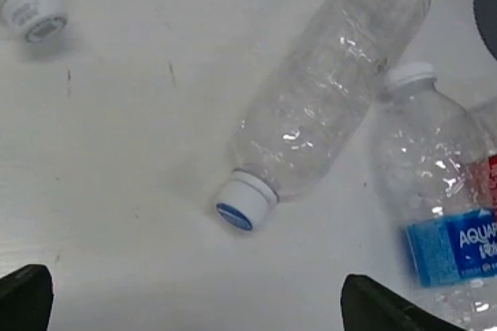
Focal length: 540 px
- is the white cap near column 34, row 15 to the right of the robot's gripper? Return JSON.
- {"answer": false}
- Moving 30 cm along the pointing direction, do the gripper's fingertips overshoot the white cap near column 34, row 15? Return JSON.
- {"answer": true}
